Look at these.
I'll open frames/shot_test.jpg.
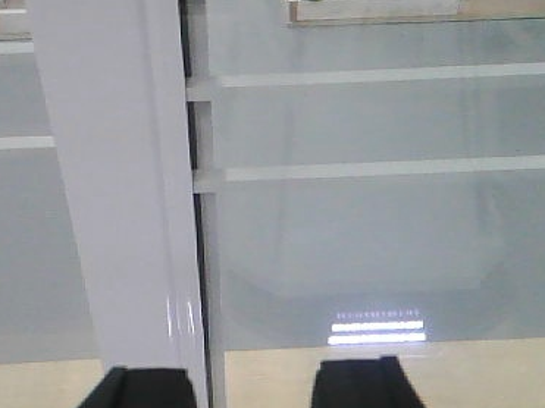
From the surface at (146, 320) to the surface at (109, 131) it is 147 mm.
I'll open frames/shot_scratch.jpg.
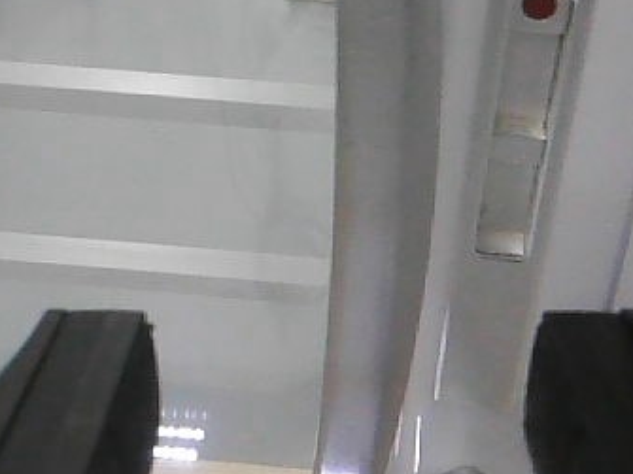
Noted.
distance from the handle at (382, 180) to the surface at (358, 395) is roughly 70 mm
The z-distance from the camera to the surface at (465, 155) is 267 mm.
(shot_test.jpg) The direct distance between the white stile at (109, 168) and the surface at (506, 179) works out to 245 mm.
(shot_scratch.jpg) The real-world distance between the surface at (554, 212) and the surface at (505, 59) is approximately 52 mm.
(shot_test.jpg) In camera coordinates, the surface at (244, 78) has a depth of 416 mm.
